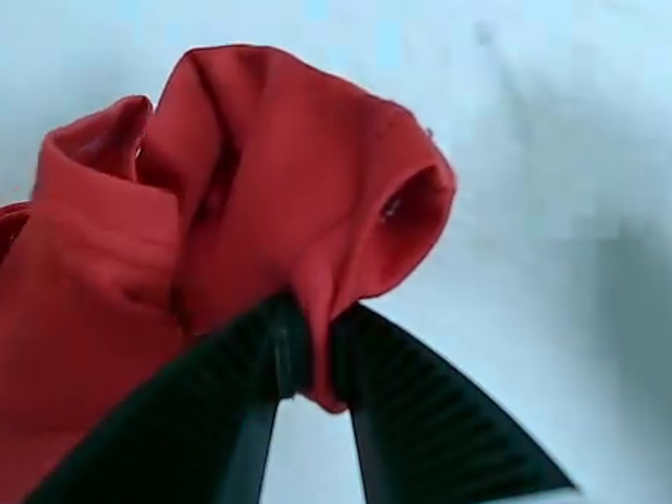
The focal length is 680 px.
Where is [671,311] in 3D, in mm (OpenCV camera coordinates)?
(126, 22, 257)

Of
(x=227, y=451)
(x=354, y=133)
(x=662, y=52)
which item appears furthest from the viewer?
(x=662, y=52)

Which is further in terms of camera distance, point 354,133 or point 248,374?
point 354,133

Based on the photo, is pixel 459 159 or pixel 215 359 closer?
pixel 215 359

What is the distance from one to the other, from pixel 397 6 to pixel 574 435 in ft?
0.584

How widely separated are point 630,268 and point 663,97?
0.208 ft

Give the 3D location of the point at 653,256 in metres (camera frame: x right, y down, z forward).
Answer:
(0.118, 0.002, 0.253)

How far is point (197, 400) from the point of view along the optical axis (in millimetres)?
104

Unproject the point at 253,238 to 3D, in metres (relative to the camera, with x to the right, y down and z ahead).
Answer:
(-0.017, -0.003, 0.145)

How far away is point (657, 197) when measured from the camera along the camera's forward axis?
248mm

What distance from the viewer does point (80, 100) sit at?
0.263m

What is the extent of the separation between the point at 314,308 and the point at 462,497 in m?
0.054

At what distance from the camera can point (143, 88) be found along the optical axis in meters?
0.260

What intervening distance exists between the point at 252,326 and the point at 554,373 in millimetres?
177

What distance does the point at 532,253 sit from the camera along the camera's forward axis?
25.8 centimetres

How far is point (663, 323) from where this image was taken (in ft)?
0.848

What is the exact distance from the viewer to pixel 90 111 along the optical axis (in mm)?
264

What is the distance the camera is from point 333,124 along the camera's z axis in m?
0.143

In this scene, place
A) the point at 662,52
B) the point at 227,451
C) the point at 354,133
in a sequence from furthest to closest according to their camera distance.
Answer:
the point at 662,52 > the point at 354,133 > the point at 227,451

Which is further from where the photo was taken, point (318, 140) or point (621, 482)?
point (621, 482)

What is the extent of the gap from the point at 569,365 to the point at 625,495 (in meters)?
0.059

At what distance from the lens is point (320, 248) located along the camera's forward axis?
0.451 ft

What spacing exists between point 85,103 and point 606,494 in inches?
10.05
